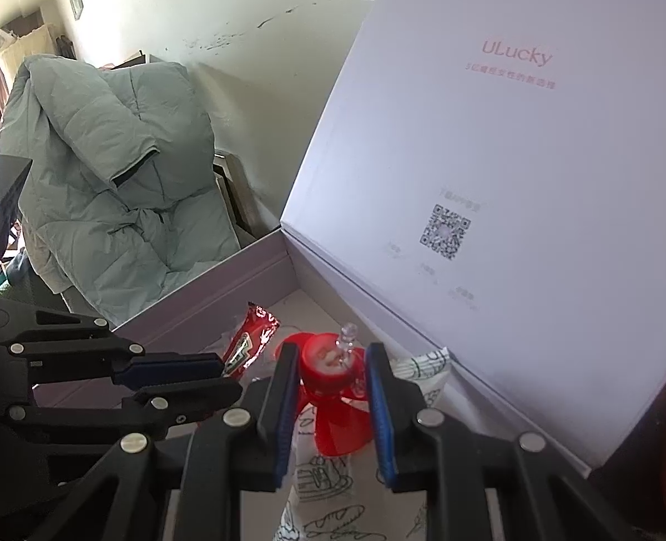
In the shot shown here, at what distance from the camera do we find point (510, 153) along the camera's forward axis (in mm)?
118

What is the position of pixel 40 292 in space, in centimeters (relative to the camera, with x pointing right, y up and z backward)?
(-77.6, -6.4, -65.6)

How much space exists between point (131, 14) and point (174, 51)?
0.326 meters

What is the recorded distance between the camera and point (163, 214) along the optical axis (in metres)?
0.676

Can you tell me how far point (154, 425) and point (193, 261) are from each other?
62.2 centimetres

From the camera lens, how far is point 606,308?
0.090m

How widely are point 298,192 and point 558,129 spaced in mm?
154

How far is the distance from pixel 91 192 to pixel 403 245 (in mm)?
666

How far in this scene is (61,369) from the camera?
0.115 meters

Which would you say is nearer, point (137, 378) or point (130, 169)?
point (137, 378)

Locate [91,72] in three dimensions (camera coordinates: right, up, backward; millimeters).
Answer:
(-527, 429, -509)

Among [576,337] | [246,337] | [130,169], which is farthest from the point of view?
[130,169]

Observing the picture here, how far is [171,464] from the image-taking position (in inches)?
2.46

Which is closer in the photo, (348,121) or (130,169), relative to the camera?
(348,121)

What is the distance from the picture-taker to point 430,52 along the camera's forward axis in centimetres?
14.4

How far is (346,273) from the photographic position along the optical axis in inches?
7.18

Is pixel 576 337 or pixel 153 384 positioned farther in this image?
pixel 153 384

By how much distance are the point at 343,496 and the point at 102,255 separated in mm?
615

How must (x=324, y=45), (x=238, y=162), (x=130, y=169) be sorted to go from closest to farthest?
(x=324, y=45), (x=130, y=169), (x=238, y=162)

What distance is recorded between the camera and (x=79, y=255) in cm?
49.5

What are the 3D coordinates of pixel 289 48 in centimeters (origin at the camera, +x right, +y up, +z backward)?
(-6.1, 31.5, -40.8)

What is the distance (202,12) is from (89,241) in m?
0.482

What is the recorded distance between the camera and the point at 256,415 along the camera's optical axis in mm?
79
